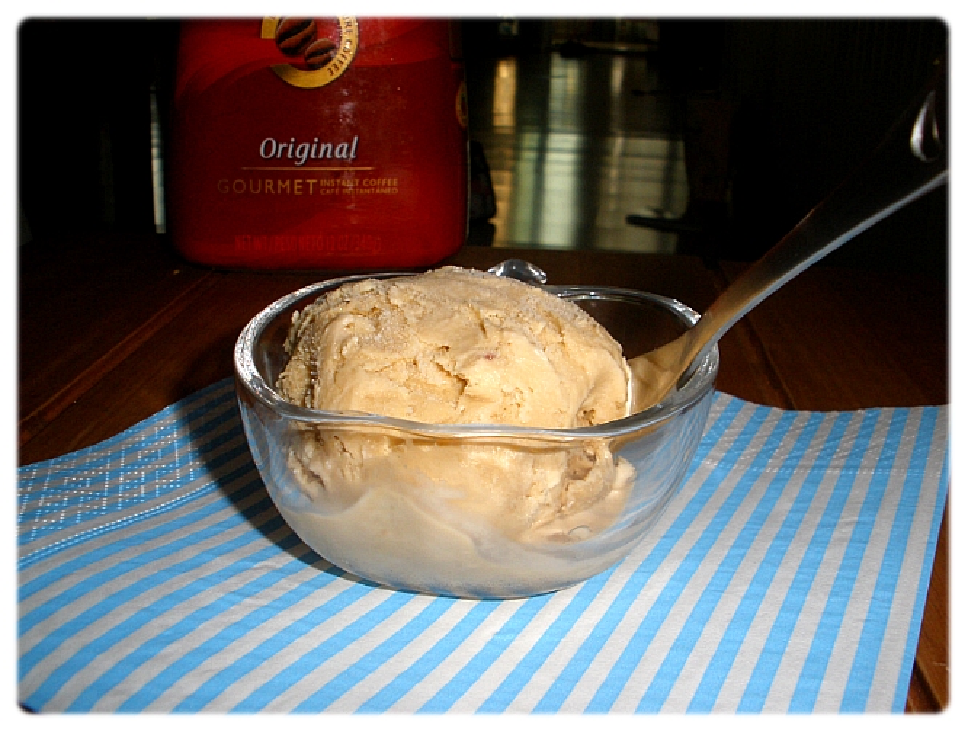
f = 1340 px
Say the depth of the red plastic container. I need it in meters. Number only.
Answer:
0.485
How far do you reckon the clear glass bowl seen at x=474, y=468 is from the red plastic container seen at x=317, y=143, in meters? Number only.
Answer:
0.216
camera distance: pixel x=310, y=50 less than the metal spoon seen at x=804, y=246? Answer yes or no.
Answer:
no
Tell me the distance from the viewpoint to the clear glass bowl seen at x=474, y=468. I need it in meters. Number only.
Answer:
0.305
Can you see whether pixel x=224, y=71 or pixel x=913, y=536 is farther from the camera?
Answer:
pixel x=224, y=71
